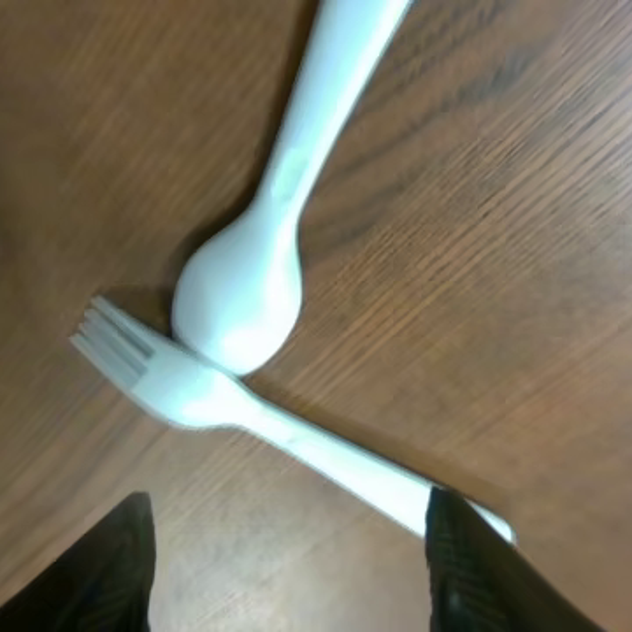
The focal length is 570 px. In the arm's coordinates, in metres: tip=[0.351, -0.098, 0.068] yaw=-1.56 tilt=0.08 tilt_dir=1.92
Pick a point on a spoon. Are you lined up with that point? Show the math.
Spoon: pixel (236, 304)
Going straight down, the gripper lands at: (298, 322)
Gap right in the image ≈ -0.017 m
Gap up in the image ≈ 0.007 m
Image right, in the arm's axes = (cos(yaw), sin(yaw)) = (cos(-1.56), sin(-1.56)) = (0.011, -1.000)
Image up, in the arm's axes = (-sin(yaw), cos(yaw)) = (1.000, 0.011)
Move = gap right × image right + gap up × image up = -0.017 × (0.011, -1.000) + 0.007 × (1.000, 0.011) = (0.007, 0.017) m
Target = tip + move = (0.351, -0.098) + (0.007, 0.017) = (0.358, -0.081) m
Distance to move = √(0.007² + 0.017²) = 0.018 m
Lined up (within 0.02 m)? 0.018 < 0.02, so yes
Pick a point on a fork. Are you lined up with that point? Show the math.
Fork: pixel (178, 387)
Going straight down, the gripper lands at: (298, 322)
Gap right in the image ≈ -0.034 m
Gap up in the image ≈ -0.020 m
Image right, in the arm's axes = (cos(yaw), sin(yaw)) = (cos(-1.56), sin(-1.56)) = (0.011, -1.000)
Image up, in the arm's axes = (-sin(yaw), cos(yaw)) = (1.000, 0.011)
Move = gap right × image right + gap up × image up = -0.034 × (0.011, -1.000) + (-0.020) × (1.000, 0.011) = (-0.020, 0.034) m
Target = tip + move = (0.351, -0.098) + (-0.020, 0.034) = (0.331, -0.064) m
Distance to move = √((-0.020)² + 0.034²) = 0.039 m
Lined up (within 0.02 m)? 0.039 ≥ 0.02, so no
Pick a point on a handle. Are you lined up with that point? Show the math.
Handle: pixel (325, 69)
Going straight down, the gripper lands at: (298, 322)
Gap right in the image ≈ 0.005 m
Gap up in the image ≈ 0.066 m
Image right, in the arm's axes = (cos(yaw), sin(yaw)) = (cos(-1.56), sin(-1.56)) = (0.011, -1.000)
Image up, in the arm's axes = (-sin(yaw), cos(yaw)) = (1.000, 0.011)
Move = gap right × image right + gap up × image up = 0.005 × (0.011, -1.000) + 0.066 × (1.000, 0.011) = (0.066, -0.004) m
Target = tip + move = (0.351, -0.098) + (0.066, -0.004) = (0.417, -0.102) m
Distance to move = √(0.066² + (-0.004)²) = 0.066 m
Lined up (within 0.02 m)? 0.066 ≥ 0.02, so no
